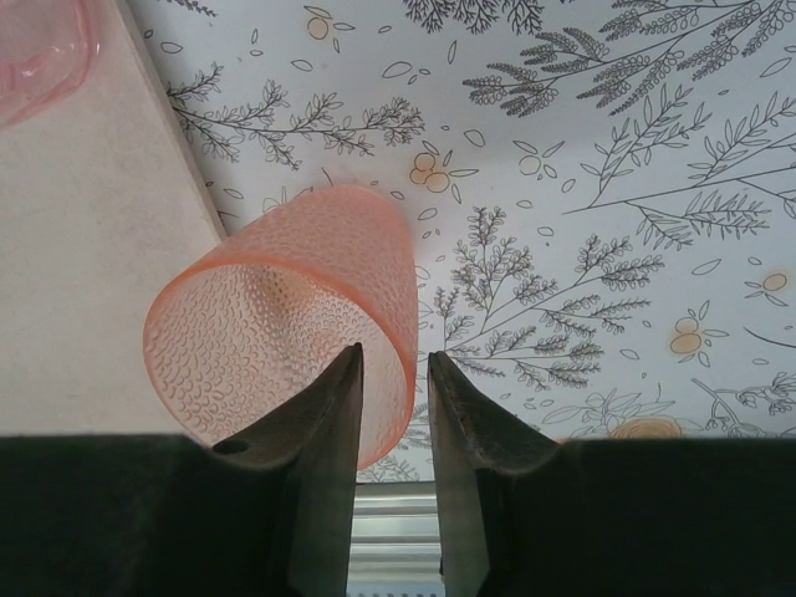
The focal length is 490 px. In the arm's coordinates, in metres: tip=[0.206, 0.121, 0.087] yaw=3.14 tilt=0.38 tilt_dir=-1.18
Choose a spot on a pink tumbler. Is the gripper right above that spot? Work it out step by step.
Pink tumbler: at (279, 330)
Going straight down, the gripper lands at: (424, 253)
Offset right in the picture: about -0.055 m
Offset up in the picture: about -0.021 m
Picture right, in the arm's axes = (cos(yaw), sin(yaw)) = (cos(3.14), sin(3.14)) = (-1.000, 0.002)
Picture up, in the arm's axes = (-sin(yaw), cos(yaw)) = (-0.002, -1.000)
Move = offset right * picture right + offset up * picture up = -0.055 * (-1.000, 0.002) + (-0.021) * (-0.002, -1.000) = (0.055, 0.021) m
New position = tip + move = (0.206, 0.121) + (0.055, 0.021) = (0.261, 0.142) m
Distance to move = sqrt(0.055^2 + 0.021^2) = 0.059 m
Lined up (within 0.02 m)? 0.059 >= 0.02, so no
